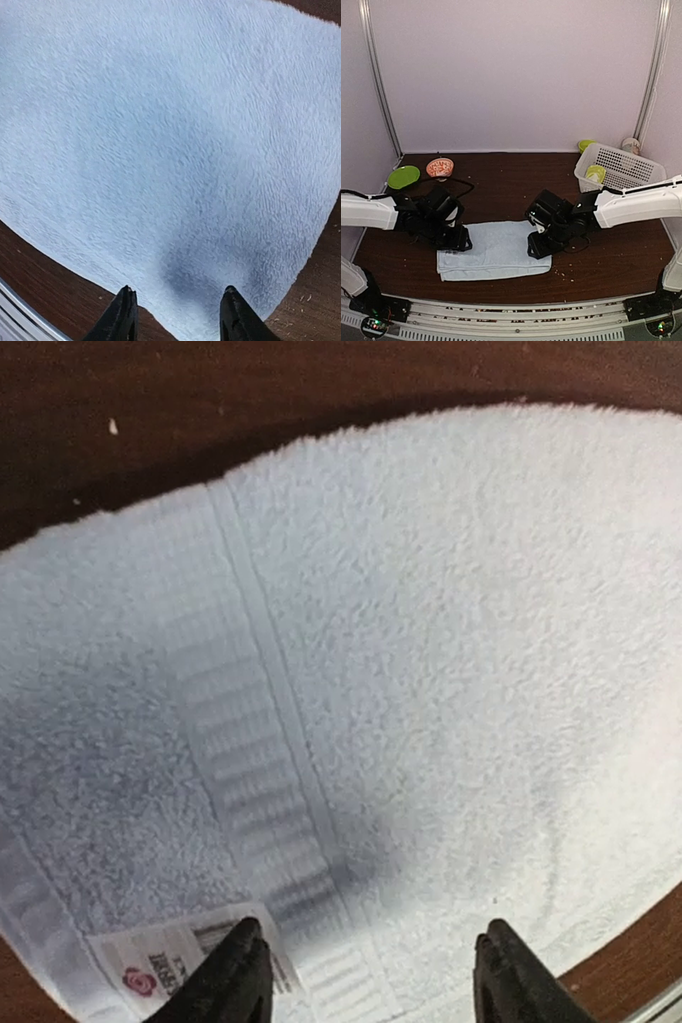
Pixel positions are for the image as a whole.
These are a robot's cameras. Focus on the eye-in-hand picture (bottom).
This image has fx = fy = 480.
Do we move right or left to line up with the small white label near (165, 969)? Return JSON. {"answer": "left"}
